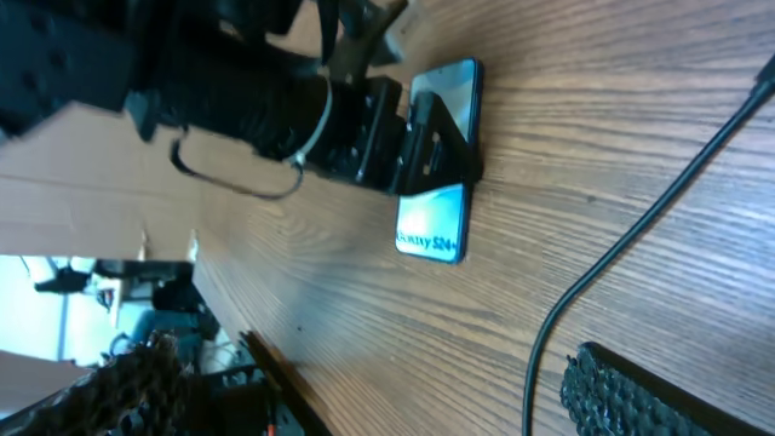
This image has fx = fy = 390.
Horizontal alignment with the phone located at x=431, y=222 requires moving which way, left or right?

right

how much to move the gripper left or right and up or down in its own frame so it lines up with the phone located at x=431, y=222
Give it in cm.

right by 3.7 centimetres, down by 6.5 centimetres

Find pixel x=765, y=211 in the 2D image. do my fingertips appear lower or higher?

lower

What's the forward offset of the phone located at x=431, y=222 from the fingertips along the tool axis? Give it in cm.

approximately 21.5 centimetres

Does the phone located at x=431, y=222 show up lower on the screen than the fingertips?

no

